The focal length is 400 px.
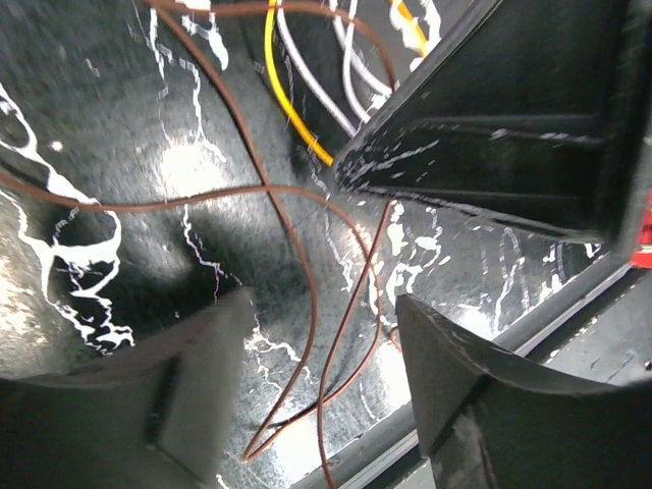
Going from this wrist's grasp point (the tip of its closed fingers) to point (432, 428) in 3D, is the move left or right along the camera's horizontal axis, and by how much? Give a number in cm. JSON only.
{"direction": "right", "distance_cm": 2.9}

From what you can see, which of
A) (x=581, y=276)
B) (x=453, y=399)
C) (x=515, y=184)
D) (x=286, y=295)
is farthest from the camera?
(x=581, y=276)

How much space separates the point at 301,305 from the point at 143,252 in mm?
65

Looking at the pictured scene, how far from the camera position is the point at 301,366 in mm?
171

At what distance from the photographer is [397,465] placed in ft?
0.716

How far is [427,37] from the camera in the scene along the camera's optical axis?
6.92 inches

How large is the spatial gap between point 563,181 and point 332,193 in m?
0.087

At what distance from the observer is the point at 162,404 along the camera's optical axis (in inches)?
2.71

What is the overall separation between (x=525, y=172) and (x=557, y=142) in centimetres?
1.2

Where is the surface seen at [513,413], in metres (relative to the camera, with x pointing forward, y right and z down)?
(0.060, 0.029, 0.025)

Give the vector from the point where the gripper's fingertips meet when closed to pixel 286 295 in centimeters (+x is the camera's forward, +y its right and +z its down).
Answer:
(1.3, -1.5, 0.0)

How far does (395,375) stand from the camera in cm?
20.0

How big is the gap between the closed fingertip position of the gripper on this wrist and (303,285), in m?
0.018

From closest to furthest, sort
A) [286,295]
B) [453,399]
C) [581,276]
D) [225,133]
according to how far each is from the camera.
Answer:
[453,399] → [225,133] → [286,295] → [581,276]

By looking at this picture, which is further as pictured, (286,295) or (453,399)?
(286,295)

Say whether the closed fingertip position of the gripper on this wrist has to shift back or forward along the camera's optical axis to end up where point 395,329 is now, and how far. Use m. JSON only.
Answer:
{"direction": "forward", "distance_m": 0.046}

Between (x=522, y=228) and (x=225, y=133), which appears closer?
(x=522, y=228)

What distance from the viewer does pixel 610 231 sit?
8.9 cm

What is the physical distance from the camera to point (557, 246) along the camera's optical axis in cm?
25.4

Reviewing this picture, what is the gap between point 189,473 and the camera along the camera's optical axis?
0.278ft

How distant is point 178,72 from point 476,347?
12.1 centimetres

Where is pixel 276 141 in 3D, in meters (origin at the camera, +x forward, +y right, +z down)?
(0.149, -0.019, -0.040)

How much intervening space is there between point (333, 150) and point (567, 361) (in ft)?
0.780

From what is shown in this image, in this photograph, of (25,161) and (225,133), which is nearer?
(25,161)

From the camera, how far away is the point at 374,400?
19.6 centimetres

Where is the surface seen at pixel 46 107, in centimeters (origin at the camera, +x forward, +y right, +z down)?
(11.3, -8.1, -4.1)

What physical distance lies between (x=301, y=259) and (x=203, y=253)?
3.9 centimetres
